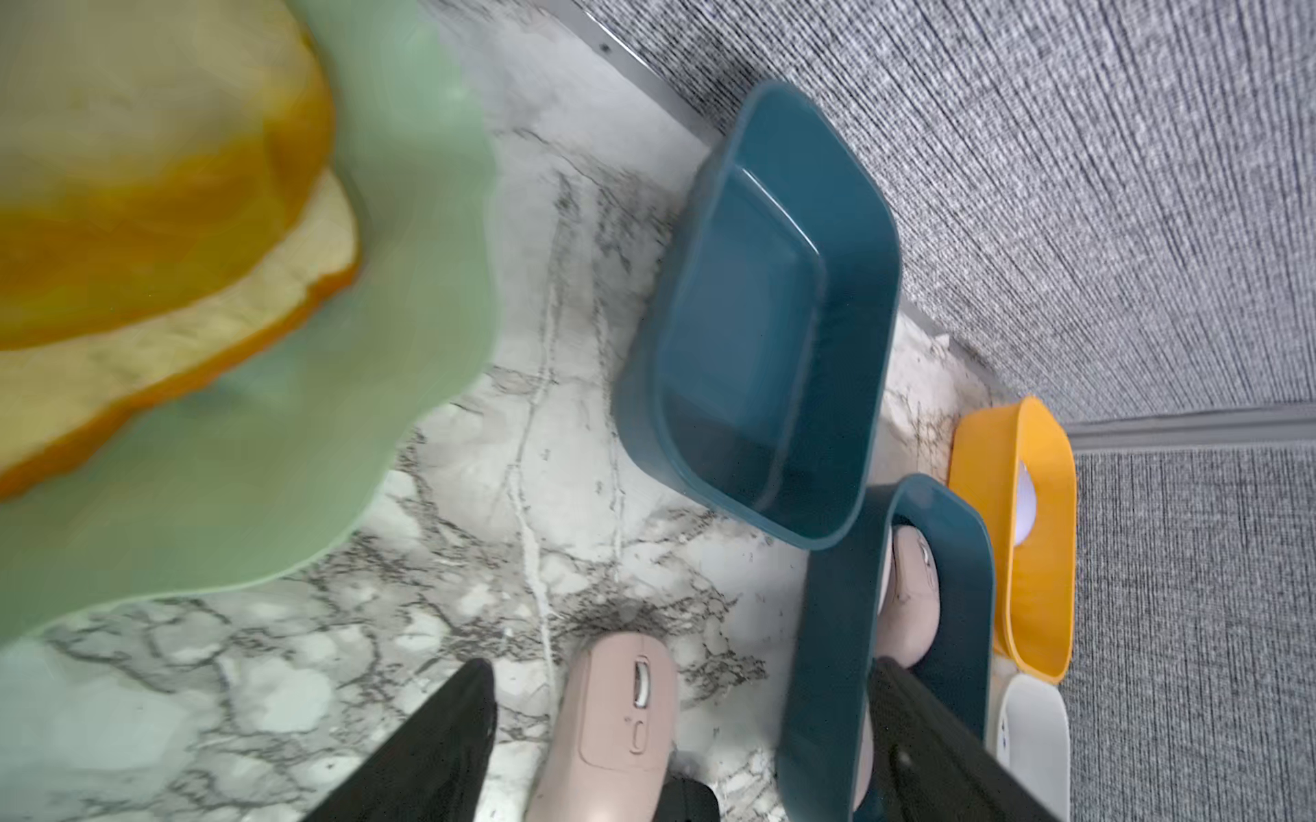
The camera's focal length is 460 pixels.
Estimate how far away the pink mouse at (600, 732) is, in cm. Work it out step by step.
Physical size: about 5.7 cm
Edge pixels: (558, 719), (668, 754)
Size in the image = sqrt((668 - 558)^2 + (754 - 719)^2) = 115 px
Distance = focal length * physical size / size in the image = 460 * 5.7 / 115 = 22.8 cm
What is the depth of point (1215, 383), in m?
0.53
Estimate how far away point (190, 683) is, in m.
0.15
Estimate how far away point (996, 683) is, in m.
0.36
